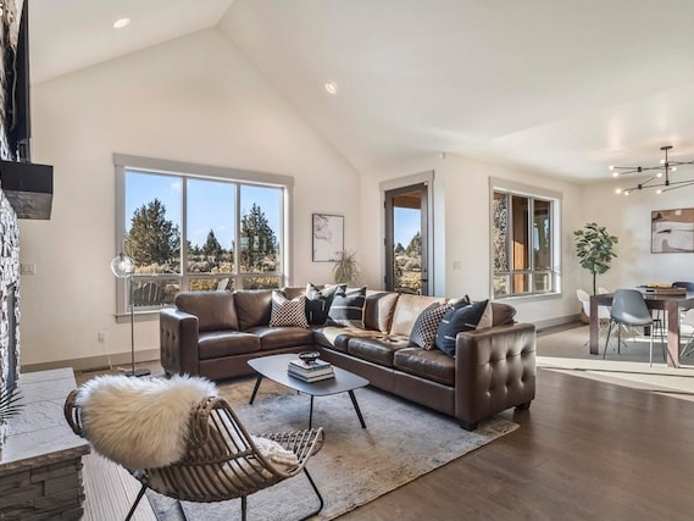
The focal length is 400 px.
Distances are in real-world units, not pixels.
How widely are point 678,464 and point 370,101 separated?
15.1 ft

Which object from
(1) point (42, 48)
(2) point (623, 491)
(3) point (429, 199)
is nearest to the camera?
(2) point (623, 491)

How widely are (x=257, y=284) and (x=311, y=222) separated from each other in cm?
129

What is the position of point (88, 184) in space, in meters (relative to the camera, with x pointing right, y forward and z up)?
(-2.92, 4.46, 0.85)

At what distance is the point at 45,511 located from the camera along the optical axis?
1.82m

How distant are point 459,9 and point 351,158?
128 inches

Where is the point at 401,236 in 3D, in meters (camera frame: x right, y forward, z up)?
(0.85, 6.29, 0.38)

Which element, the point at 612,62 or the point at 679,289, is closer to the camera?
the point at 612,62

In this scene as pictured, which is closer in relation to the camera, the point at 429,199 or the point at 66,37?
the point at 66,37

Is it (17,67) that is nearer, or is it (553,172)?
(17,67)

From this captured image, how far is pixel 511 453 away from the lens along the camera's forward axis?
259cm

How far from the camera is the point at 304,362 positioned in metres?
2.99

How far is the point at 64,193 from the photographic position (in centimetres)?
431

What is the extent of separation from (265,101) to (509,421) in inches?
200

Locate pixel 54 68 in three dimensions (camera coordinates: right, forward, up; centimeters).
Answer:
(-297, 400, 194)

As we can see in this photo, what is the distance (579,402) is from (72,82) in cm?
602

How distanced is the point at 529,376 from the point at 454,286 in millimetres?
2398

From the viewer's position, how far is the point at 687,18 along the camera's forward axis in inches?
120

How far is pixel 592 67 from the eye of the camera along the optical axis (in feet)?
12.1

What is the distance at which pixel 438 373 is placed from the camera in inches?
120

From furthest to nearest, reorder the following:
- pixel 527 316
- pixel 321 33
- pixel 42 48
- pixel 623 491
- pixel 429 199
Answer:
1. pixel 527 316
2. pixel 429 199
3. pixel 321 33
4. pixel 42 48
5. pixel 623 491

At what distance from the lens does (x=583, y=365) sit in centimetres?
474

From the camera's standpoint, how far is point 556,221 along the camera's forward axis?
763 centimetres
